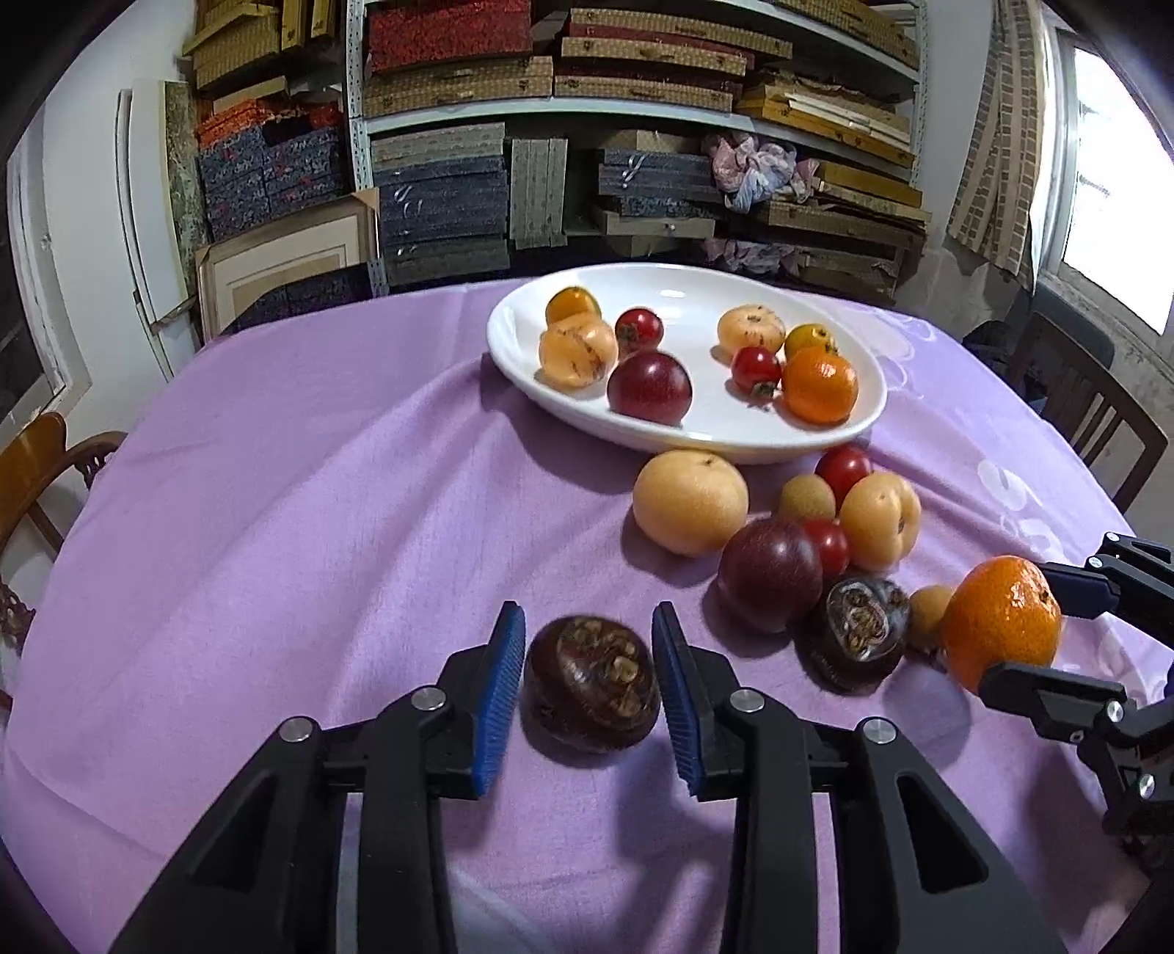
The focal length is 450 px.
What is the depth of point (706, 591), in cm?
17.0
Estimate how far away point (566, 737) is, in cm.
10.8
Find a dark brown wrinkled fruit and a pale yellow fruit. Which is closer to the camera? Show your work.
Dark brown wrinkled fruit: pixel (590, 685), depth: about 10.5 cm
Pale yellow fruit: pixel (689, 503), depth: about 15.7 cm
Compare the depths: 10.5 < 15.7
Closer to the camera: dark brown wrinkled fruit
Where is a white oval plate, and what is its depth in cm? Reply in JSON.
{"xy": [734, 448], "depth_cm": 17.9}
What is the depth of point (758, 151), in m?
1.04
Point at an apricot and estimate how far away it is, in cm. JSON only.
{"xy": [881, 522], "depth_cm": 15.7}
